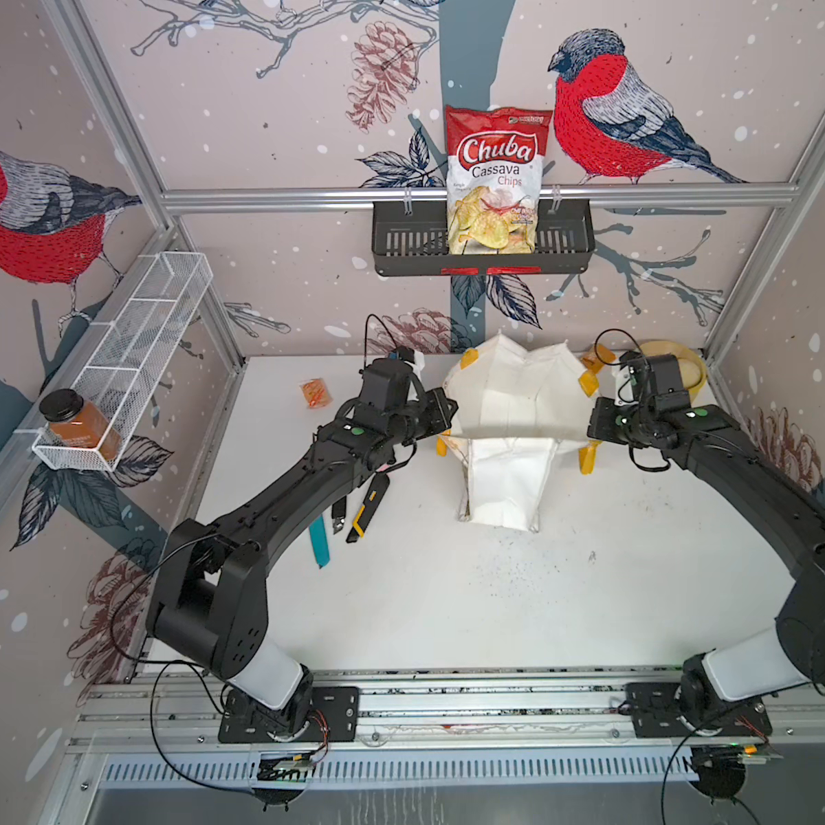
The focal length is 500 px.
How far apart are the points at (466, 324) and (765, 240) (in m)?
0.655
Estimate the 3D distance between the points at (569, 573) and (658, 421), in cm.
37.9
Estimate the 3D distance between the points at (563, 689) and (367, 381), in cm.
56.7
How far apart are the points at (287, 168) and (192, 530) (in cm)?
73.1
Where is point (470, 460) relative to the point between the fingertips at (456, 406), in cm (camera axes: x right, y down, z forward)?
2.0, 8.2, -7.3
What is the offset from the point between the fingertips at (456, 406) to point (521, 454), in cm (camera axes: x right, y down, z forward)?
10.2, 7.4, -6.0
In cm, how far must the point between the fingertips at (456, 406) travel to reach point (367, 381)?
23.6
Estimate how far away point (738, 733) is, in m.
0.722
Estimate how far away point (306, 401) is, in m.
1.139
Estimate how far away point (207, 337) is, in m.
1.178
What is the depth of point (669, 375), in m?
0.665
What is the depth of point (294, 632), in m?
0.839
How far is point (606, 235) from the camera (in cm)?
105.3
